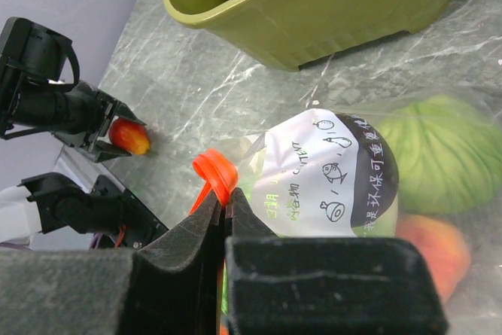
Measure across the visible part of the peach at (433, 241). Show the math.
True size ≈ 6.0 cm
Edge pixels: (414, 214), (460, 279)
Size in pixels = √((460 - 414)² + (279 - 214)²) = 80 px
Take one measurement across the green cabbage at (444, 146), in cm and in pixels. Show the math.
True size ≈ 9.8 cm
Edge pixels: (429, 98), (465, 210)
Size in pixels = √((465 - 429)² + (210 - 98)²) = 118 px
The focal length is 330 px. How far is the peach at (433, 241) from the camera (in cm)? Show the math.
Depth = focal length · true size / size in pixels = 330 · 6.0 / 80 = 24.8 cm
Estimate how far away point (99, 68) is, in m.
0.726
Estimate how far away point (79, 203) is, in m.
0.473
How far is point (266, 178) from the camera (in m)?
0.158
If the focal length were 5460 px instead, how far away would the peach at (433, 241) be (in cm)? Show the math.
Depth = focal length · true size / size in pixels = 5460 · 6.0 / 80 = 409.5 cm
